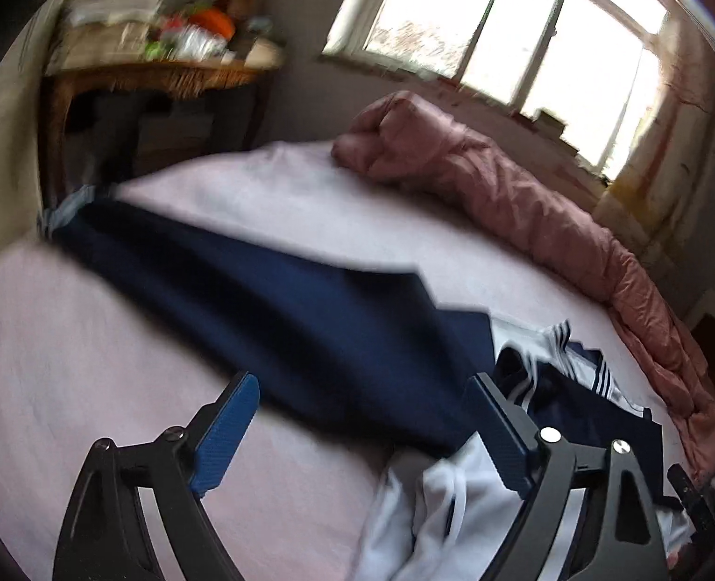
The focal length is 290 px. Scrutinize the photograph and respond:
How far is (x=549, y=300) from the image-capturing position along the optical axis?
1.712 feet

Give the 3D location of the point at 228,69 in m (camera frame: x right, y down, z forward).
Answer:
(-0.440, -0.754, 0.686)

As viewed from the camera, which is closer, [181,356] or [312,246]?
[181,356]

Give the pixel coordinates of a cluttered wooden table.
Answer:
(159,72)

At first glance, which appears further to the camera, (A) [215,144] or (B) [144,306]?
(A) [215,144]

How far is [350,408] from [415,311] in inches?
5.17

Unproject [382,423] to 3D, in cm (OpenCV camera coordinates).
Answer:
(1.7, 9.0, 17.9)

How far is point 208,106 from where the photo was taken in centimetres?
98.4

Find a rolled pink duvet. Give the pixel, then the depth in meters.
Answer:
(524,203), 0.643 meters

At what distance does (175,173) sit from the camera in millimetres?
384

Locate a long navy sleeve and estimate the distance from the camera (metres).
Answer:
[268,301], 0.218 metres

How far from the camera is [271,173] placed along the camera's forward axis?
0.489 metres

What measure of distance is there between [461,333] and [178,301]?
28.7 cm

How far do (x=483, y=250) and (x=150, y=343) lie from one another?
1.976 ft

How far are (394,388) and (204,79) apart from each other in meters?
0.995

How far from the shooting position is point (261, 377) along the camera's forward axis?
18.7cm

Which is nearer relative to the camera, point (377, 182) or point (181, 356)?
point (181, 356)

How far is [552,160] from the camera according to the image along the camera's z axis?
2.634 feet

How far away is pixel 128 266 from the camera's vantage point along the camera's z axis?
8.09 inches

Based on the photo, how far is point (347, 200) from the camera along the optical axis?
50.9 cm
